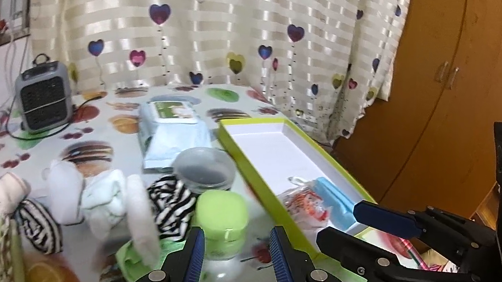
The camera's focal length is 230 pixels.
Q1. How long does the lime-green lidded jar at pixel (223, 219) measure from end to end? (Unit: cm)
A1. Physically, the lime-green lidded jar at pixel (223, 219) is about 7.0 centimetres in length.

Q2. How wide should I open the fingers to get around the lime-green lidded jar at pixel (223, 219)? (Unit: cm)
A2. In reality, the lime-green lidded jar at pixel (223, 219) is 4.7 centimetres wide.

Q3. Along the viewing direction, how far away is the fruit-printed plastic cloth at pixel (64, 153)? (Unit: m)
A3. The fruit-printed plastic cloth at pixel (64, 153) is at a depth of 0.296 metres.

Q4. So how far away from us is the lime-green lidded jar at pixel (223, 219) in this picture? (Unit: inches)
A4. From where the picture was taken, the lime-green lidded jar at pixel (223, 219) is about 7.6 inches away.

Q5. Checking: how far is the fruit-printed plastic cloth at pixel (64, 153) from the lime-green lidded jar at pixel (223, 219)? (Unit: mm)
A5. Straight-line distance, the fruit-printed plastic cloth at pixel (64, 153) to the lime-green lidded jar at pixel (223, 219): 303 millimetres.

